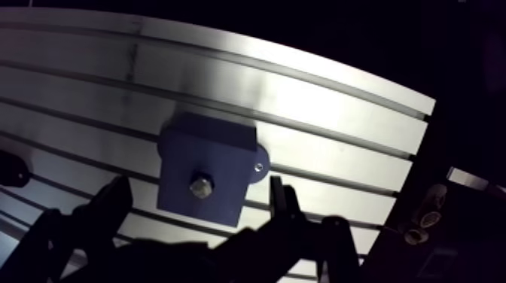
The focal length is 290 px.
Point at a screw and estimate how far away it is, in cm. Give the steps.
Location: (201, 187)
Endpoints: (195, 179), (208, 195)
Span in the image = sqrt((208 - 195)**2 + (195 - 179)**2) = 21 px
Physical span ~ 1.7 cm
Distance = focal length * physical span / span in the image = 290 * 1.7 / 21 = 23.5 cm
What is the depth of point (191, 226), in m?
0.34
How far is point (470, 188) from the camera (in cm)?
139.4
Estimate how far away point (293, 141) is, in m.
0.29
